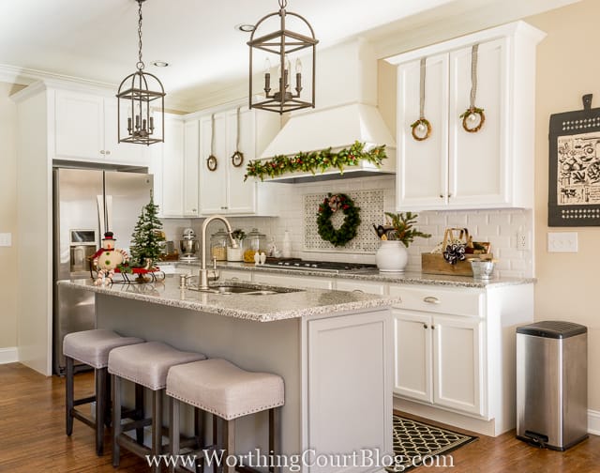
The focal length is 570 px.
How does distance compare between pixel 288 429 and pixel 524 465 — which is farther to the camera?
pixel 524 465

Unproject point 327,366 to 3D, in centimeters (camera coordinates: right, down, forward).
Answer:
(12, 58, 254)

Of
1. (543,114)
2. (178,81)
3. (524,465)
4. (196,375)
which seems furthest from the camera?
(178,81)

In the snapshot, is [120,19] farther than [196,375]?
Yes

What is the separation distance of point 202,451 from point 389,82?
3235 mm

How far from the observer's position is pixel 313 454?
2459 mm

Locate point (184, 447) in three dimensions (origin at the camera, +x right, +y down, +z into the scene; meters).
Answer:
(-0.59, 1.07, 2.92)

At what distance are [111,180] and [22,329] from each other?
170cm

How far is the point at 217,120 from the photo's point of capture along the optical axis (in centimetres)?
591

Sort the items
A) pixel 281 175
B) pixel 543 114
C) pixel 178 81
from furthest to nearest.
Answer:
pixel 178 81
pixel 281 175
pixel 543 114

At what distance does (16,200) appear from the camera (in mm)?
5586

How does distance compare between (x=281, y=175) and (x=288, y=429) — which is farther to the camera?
(x=281, y=175)

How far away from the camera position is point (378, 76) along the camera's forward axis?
4.75 meters

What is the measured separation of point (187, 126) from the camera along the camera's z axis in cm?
629

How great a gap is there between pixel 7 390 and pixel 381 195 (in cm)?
338

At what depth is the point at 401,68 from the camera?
4117 millimetres

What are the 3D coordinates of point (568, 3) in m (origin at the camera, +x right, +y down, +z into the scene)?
(1.70, -1.47, 3.62)

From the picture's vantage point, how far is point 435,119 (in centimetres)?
392

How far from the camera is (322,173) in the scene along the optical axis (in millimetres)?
4570

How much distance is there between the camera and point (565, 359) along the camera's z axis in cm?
327

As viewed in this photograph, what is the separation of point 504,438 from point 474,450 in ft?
0.95

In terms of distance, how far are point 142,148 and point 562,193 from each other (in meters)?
3.99

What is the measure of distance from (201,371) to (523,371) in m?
1.95
